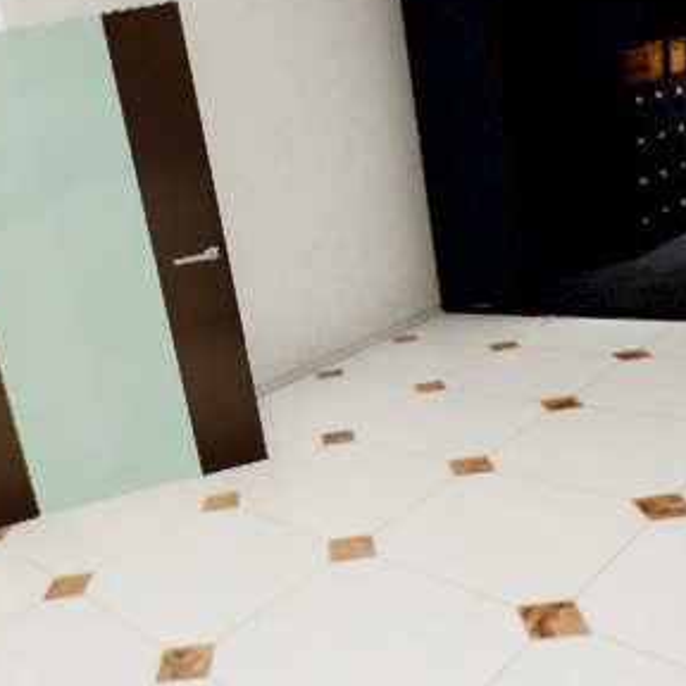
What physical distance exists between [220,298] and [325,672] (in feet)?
5.78

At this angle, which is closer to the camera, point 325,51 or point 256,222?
point 256,222

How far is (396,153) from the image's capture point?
5.37 meters

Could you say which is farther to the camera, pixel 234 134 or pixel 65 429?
pixel 234 134

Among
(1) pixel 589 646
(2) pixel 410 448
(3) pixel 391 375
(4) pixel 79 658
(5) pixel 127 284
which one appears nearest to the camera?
(1) pixel 589 646

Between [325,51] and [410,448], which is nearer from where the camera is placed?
[410,448]

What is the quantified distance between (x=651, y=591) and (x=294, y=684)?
105cm

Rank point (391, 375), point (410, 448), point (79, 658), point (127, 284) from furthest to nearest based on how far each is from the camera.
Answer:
point (391, 375)
point (127, 284)
point (410, 448)
point (79, 658)

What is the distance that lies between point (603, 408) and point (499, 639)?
1731 mm

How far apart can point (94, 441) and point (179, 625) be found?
5.22ft

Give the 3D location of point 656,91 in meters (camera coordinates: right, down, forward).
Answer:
(2.49, -2.05, 6.65)

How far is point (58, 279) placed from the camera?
356cm

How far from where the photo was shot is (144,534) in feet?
10.00

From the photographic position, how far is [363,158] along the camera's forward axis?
16.8 ft

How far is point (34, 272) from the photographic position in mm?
3465

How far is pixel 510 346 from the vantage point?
478 centimetres

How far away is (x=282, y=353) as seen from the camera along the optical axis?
4691 mm

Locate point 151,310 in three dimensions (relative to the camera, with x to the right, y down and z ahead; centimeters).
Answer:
(-104, -17, 397)

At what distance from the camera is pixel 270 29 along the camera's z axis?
14.6 feet

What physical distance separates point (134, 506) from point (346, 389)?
5.08 feet

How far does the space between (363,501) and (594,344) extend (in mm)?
2099

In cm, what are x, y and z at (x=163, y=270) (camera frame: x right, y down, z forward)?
(-81, -32, 328)

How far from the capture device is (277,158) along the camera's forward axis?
457 centimetres
